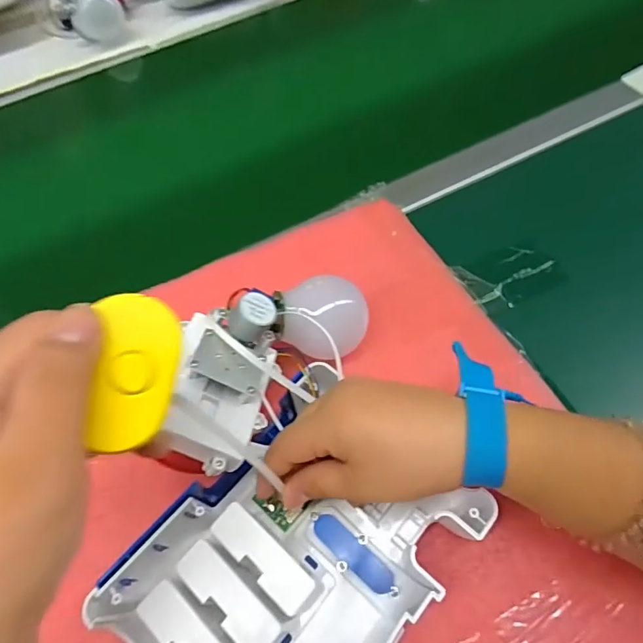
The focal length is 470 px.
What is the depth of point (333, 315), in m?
0.312
